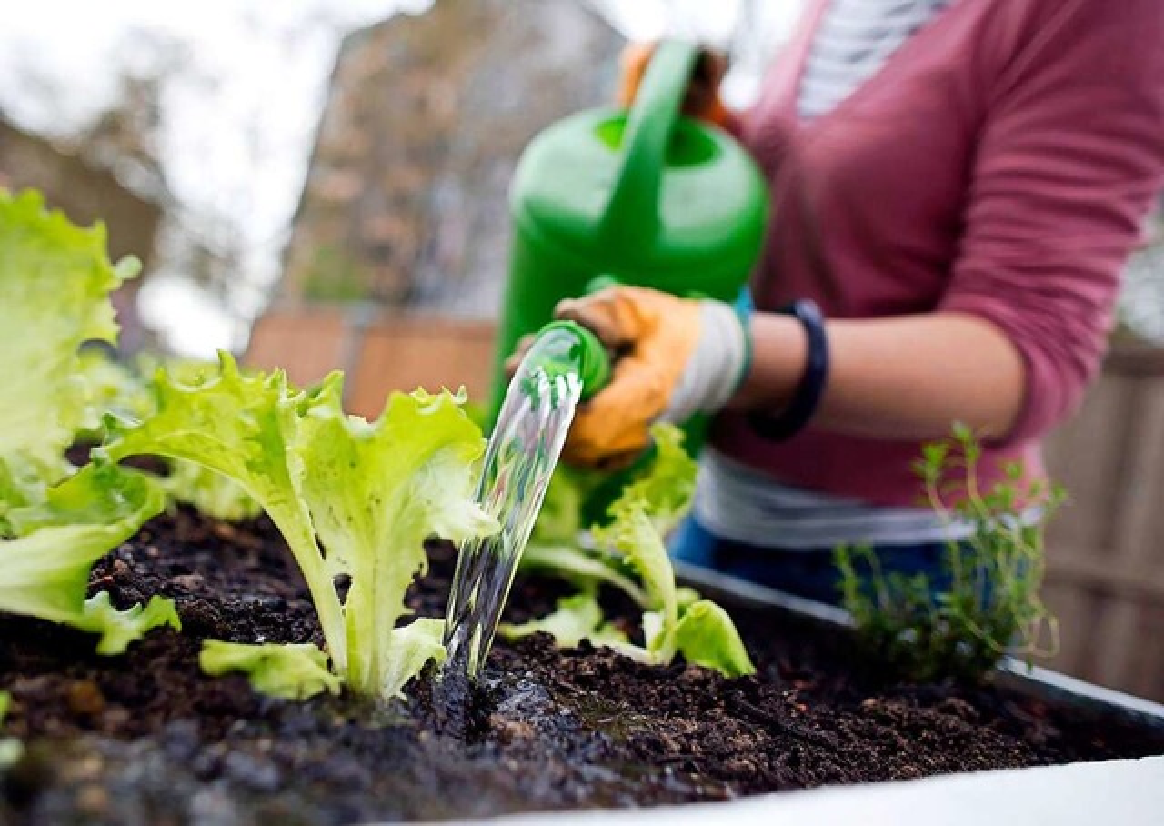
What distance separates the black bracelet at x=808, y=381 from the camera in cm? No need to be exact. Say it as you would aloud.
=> One hundred three centimetres.
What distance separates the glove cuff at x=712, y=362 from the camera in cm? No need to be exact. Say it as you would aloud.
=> Ninety-nine centimetres.
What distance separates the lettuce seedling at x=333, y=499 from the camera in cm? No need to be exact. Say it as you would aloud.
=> Sixty-nine centimetres.
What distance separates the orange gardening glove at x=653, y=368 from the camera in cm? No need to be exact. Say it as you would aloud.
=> Ninety-six centimetres.
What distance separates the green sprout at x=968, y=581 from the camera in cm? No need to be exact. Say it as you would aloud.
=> One hundred one centimetres.
